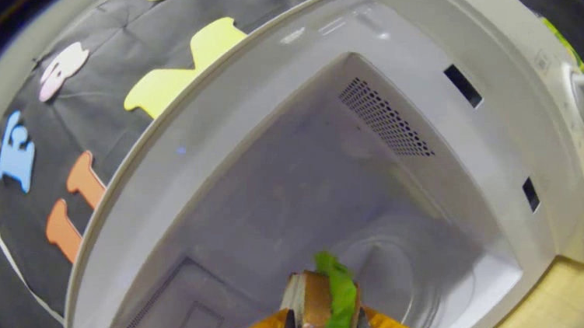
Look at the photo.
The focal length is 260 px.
<question>The spot at column 350, row 320 vs the spot at column 291, row 33: is the first one farther from the camera? (Y/N)</question>
<answer>Y</answer>
<question>Which is nearest the camera out of the spot at column 272, row 37 and the spot at column 238, row 36? Answer in a sentence.</question>
<answer>The spot at column 272, row 37 is closer.</answer>
<question>Nearer to camera: the spot at column 475, row 249, or the spot at column 186, row 144? Answer in a sentence.</question>
<answer>Pretty sure it's the spot at column 186, row 144.</answer>
<question>How far into the scene is the spot at column 278, row 84, counting from the camera? Tell me briefly.</question>
<answer>2.9 in from the camera.</answer>
<question>The spot at column 186, row 144 is how far from the spot at column 238, row 36? Tell me briefly.</question>
<answer>About 22.5 in.</answer>
